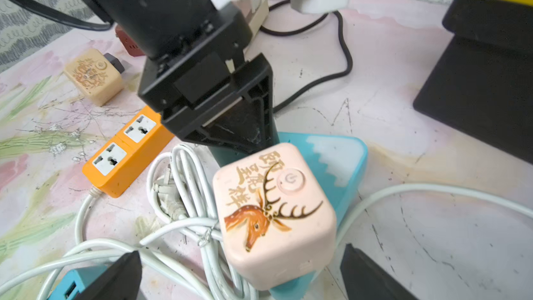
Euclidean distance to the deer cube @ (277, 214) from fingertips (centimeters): 2.6
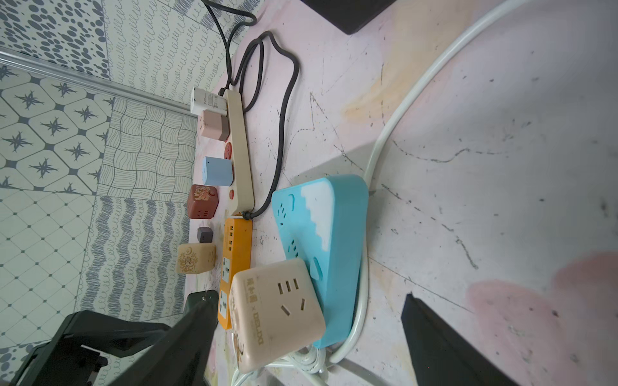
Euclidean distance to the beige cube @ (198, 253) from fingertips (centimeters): 43.2
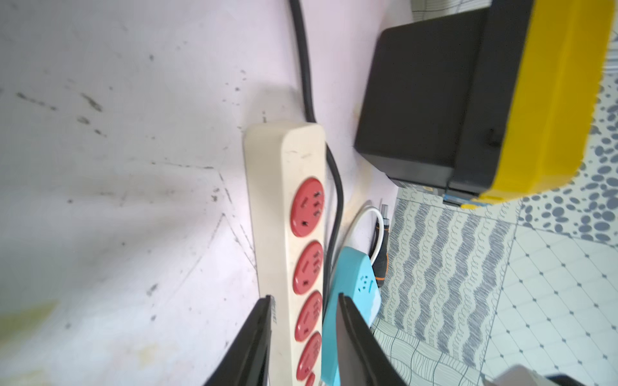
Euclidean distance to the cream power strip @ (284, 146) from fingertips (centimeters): 7.2
